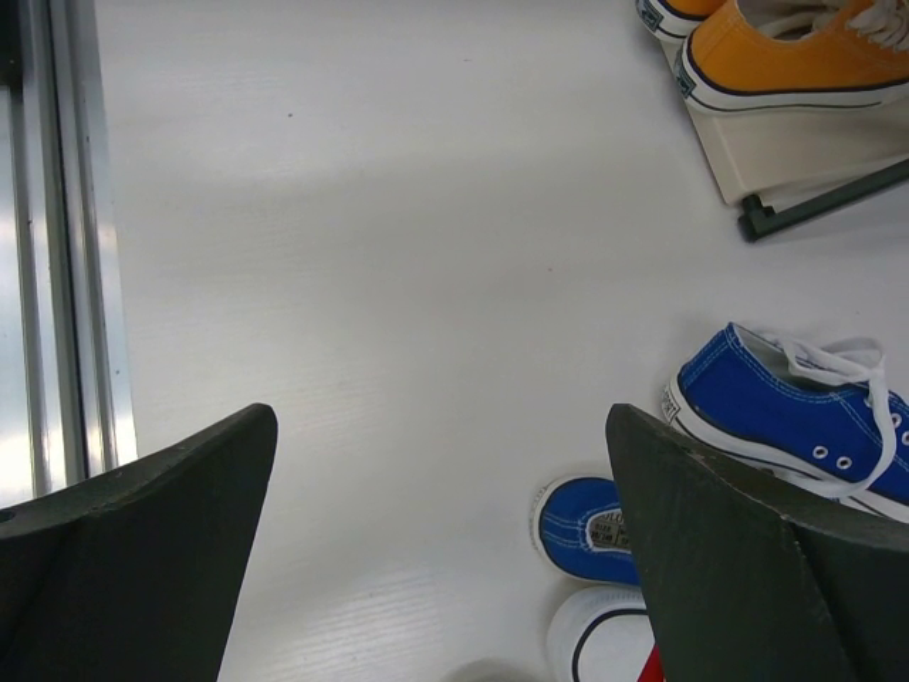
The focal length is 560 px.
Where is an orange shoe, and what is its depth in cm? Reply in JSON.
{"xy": [825, 57], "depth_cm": 39.6}
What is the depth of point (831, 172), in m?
0.439
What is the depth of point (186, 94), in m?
0.406
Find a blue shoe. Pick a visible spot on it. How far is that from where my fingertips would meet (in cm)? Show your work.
Where the fingertips would meet: pixel (440, 421), depth ~ 14.9 cm
Blue shoe: pixel (578, 533), depth ~ 30.5 cm
Ahead = object depth - fingertip depth = 30.5 - 14.9 = 15.6 cm
Right of the fingertips ~ 7.2 cm
Down from the fingertips ~ 8.3 cm
Straight-line distance = sqrt(ahead**2 + right**2 + down**2) = sqrt(15.6**2 + 7.2**2 + 8.3**2) = 19.1 cm
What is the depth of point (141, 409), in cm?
35.7
